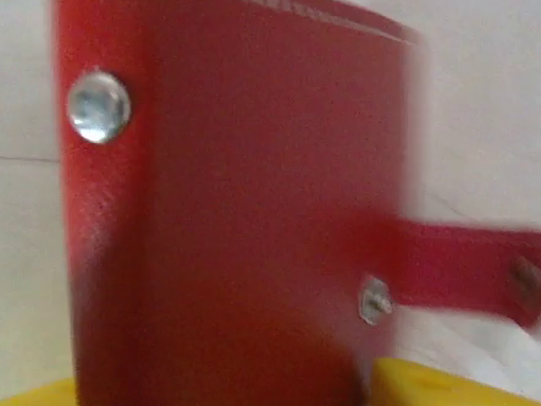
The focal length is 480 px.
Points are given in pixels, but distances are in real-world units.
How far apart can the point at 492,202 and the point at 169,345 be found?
0.104 metres

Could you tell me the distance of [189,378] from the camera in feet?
0.195

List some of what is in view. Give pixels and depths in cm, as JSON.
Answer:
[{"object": "card holder", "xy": [231, 214], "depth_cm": 6.3}]

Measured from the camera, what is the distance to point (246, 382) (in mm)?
68

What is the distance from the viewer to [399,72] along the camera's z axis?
105 millimetres

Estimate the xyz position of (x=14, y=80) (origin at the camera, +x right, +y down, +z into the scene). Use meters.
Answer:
(-0.049, -0.023, 0.088)

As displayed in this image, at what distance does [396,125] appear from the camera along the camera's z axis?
104 mm

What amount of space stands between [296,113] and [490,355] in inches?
4.07

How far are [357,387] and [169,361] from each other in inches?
2.01

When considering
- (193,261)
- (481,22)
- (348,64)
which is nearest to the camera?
(193,261)

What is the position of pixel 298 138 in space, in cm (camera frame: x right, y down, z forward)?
(0.4, -1.0, 7.3)

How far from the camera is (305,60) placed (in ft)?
0.241

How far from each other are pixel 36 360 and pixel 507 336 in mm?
123

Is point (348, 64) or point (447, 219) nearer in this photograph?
point (348, 64)

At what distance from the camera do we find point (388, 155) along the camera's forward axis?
0.333 feet

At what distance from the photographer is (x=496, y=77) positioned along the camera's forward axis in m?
0.125

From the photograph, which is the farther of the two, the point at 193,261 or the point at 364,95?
the point at 364,95

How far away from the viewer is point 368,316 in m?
0.096
